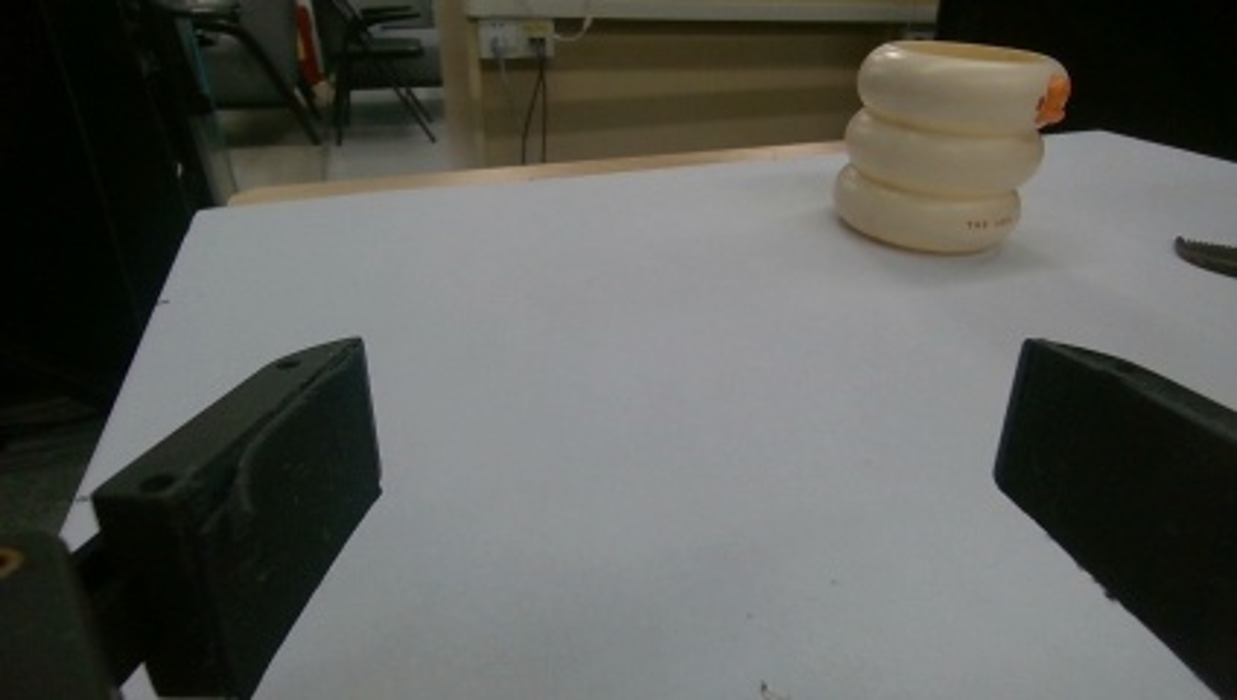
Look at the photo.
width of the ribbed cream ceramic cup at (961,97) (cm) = 9.6
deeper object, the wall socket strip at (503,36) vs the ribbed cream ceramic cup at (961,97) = wall socket strip
